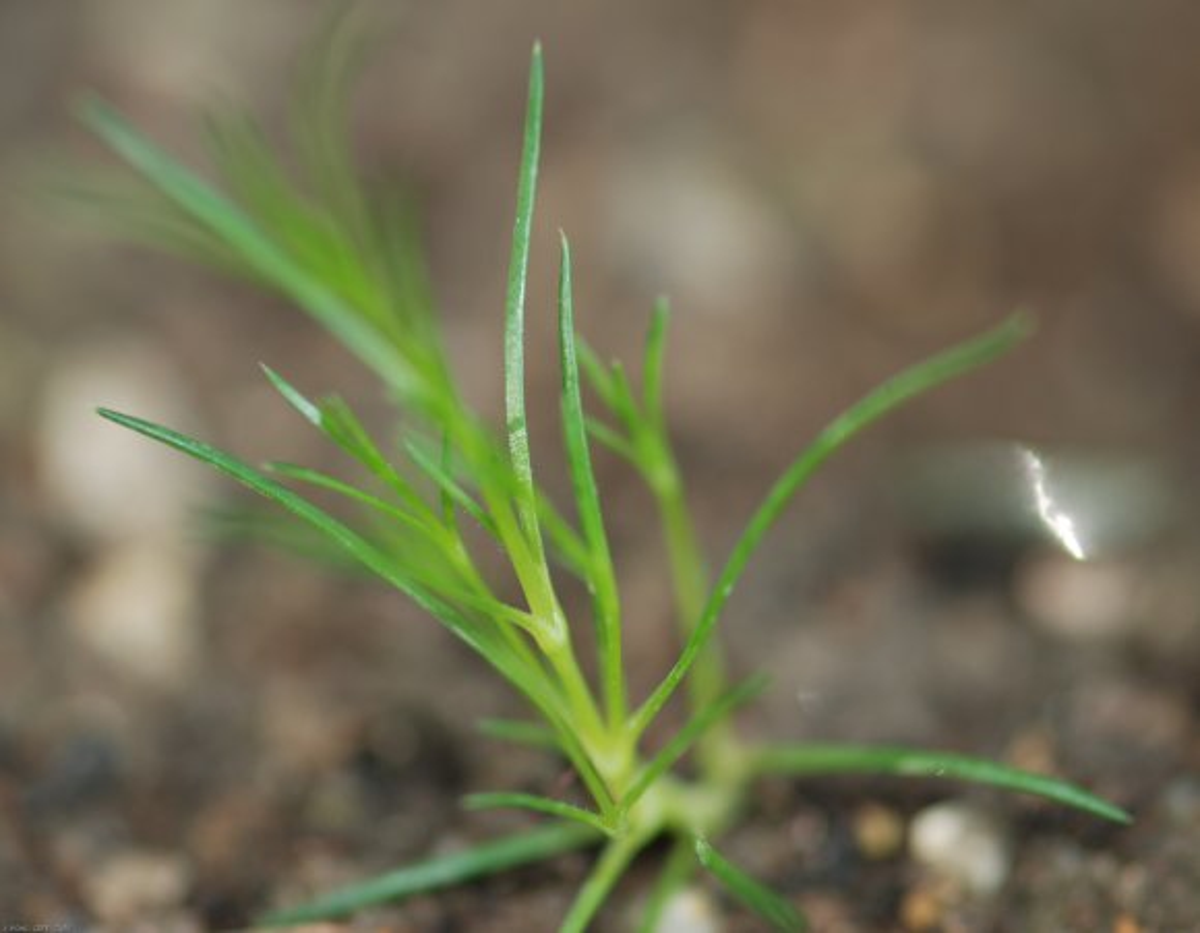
Q1. Can you tell how far the green stem at column 692, row 605 is from the camera? Answer in a sentence.
A1. The depth of the green stem at column 692, row 605 is 3.2in.

Q2. If you measured from the camera, how much farther would pixel column 878, row 462 be than the needle-like leaf at column 812, row 464? Answer in a sentence.
A2. The depth of pixel column 878, row 462 minus the depth of the needle-like leaf at column 812, row 464 comes out to 0.8in.

Q3. Tell me the distance from the camera to the slender green leaf at column 518, row 303. Answer in a sentence.
A3. Measured from the camera, the slender green leaf at column 518, row 303 is 2.7in away.

Q4. Could you work out the distance between the slender green leaf at column 518, row 303 and the green stem at column 692, row 605? Answer in a sentence.
A4. From the slender green leaf at column 518, row 303 to the green stem at column 692, row 605 it is 0.7in.

